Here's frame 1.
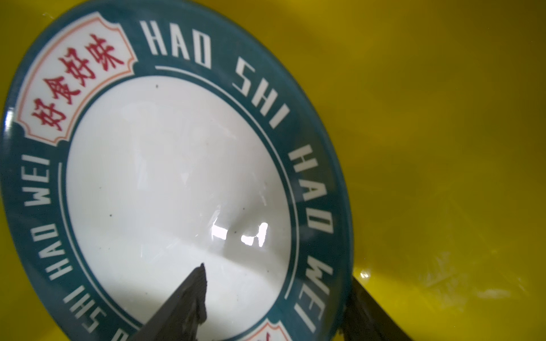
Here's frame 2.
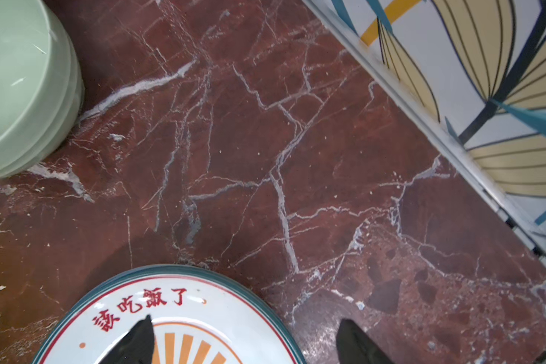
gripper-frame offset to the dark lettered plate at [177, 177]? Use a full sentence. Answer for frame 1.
Expressed in the hand's own frame, the displacement to the dark lettered plate at [177, 177] is 4.9 centimeters left, 3.5 centimeters up and 3.2 centimeters forward.
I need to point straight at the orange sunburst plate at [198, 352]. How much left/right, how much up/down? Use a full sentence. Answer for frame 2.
The gripper is lined up with the orange sunburst plate at [198, 352] once it moves 3.1 centimeters left and 9.5 centimeters down.
